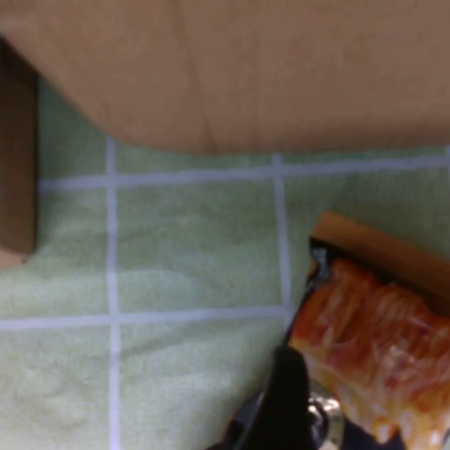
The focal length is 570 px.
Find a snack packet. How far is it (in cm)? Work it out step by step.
Location: (398, 328)
Edges: (357, 426), (430, 254)
Span in pixels = √((430 - 357)² + (426 - 254)²) = 187 px
Actual span ≈ 4.8 cm
Distance from the camera = focal length · actual span / span in pixels = 570 · 4.8 / 187 = 14.6 cm
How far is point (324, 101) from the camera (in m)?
0.12
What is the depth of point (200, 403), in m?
0.16
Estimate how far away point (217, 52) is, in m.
0.10
